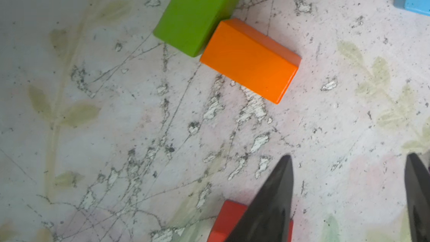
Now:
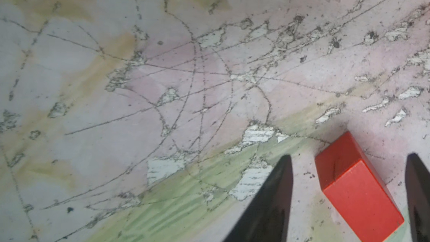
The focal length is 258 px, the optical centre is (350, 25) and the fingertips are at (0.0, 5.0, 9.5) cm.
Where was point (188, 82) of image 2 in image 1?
[94, 234]
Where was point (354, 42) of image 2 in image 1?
[183, 138]
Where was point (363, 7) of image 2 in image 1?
[171, 112]
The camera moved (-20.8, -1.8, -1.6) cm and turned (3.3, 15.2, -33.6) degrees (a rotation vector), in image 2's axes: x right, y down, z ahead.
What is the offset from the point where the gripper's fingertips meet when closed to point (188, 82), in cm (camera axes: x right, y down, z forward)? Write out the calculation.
In image 1: (94, 234)
Lens distortion: small
With the camera's turn undone = (94, 234) rotated by (-3.3, -15.2, 33.6) degrees = (-261, 67)
Shift in x = -261 - 188 = -449 px
Pixels from centre = -261 - 350 = -611 px
Depth = (focal length · move right - pixels from centre · move ahead) / shift = (258 · (-20.8) - (-611) · (-1.6)) / (-449) = (-5366.4 - 977.6) / (-449) = -6344 / (-449) = 14.1 cm
Right of the camera ≈ -8.8 cm
Down from the camera ≈ 2.9 cm
Offset = (right, down, depth) - fingertips = (-8.8, 2.9, 14.1) - (0.0, 5.0, 9.5) = (-8.8, -2.1, 4.6) cm
Is that point where the fingertips would close? no
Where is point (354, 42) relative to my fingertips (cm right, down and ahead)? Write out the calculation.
In image 1: (183, 138)
Lens distortion: small
With the camera's turn undone = (183, 138) rotated by (-3.3, -15.2, 33.6) degrees = (4, 20)
Shift in x = 4 - 354 = -350 px
Pixels from centre = 4 - 350 = -346 px
Depth = (focal length · move right - pixels from centre · move ahead) / shift = (258 · (-20.8) - (-346) · (-1.6)) / (-350) = (-5366.4 - 553.6) / (-350) = -5920 / (-350) = 16.9 cm
Right of the camera = (x - centre x) · depth / focal length = (354 - 350) · 16.9 / 258 = 0.3 cm
Down from the camera = (y - centre y) · depth / focal length = (42 - 25) · 16.9 / 258 = 1.1 cm
Offset = (right, down, depth) - fingertips = (0.3, 1.1, 16.9) - (0.0, 5.0, 9.5) = (0.3, -3.9, 7.4) cm
Is that point where the fingertips would close? no
